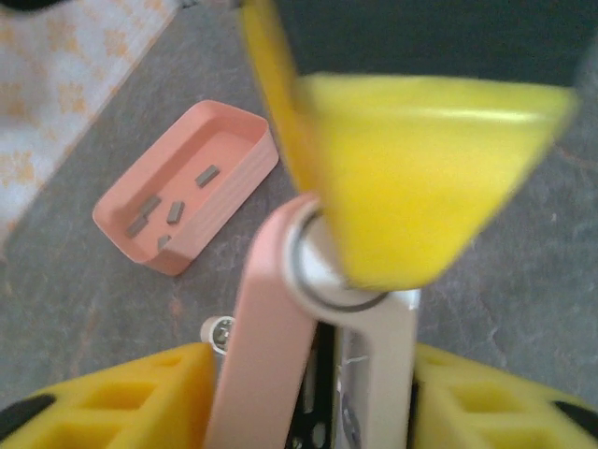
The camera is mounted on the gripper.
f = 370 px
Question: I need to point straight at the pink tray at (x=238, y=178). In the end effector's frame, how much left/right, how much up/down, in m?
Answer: left by 0.057 / down by 0.038

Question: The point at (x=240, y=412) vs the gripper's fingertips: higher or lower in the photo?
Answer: lower

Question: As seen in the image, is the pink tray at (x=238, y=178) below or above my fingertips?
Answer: above

